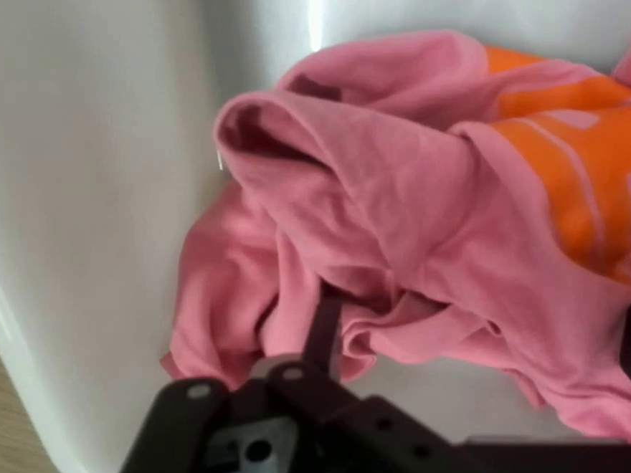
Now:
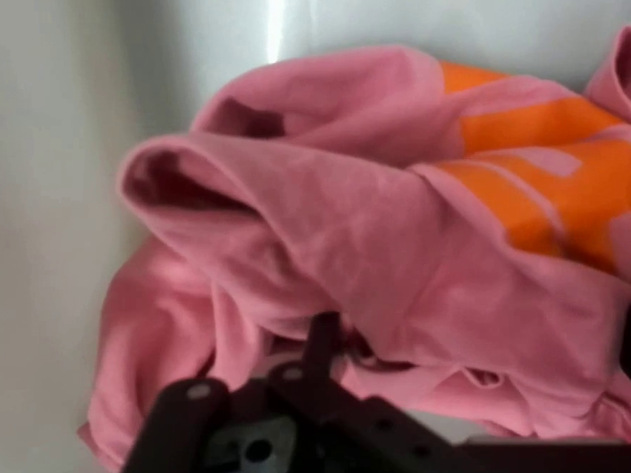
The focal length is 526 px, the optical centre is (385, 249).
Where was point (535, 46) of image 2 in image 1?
[569, 33]
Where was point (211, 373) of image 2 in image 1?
[272, 315]
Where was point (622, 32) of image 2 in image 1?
out of view
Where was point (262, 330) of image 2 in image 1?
[318, 275]
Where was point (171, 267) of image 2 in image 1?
[239, 222]
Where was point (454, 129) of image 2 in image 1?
[494, 104]
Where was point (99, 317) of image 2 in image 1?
[176, 264]
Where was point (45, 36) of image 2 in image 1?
[144, 20]
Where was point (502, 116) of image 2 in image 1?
[536, 96]
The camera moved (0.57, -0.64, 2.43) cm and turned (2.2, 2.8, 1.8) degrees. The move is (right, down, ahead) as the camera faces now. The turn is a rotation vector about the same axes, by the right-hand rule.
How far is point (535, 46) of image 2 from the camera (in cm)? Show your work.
In image 1: (569, 33)
Lens distortion: small
With the camera's turn undone = (569, 33) rotated by (-2.2, -2.8, -1.8) degrees = (532, 54)
Parallax in y = 54 - 46 = 8 px, too small to triangulate
Depth ≈ 14.9 cm
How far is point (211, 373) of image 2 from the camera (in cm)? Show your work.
In image 1: (272, 315)
Lens distortion: small
With the camera's turn undone = (272, 315) rotated by (-2.2, -2.8, -1.8) degrees = (247, 341)
Parallax in x = 247 - 211 = 36 px
Pixels from centre = 247 - 385 = -138 px
Depth = (focal length * move right - pixels from centre * move ahead) / parallax = (526 * 0.57 - (-138) * 2.43) / 36 = (299.82 - (-335.34)) / 36 = 635.16 / 36 = 17.6 cm
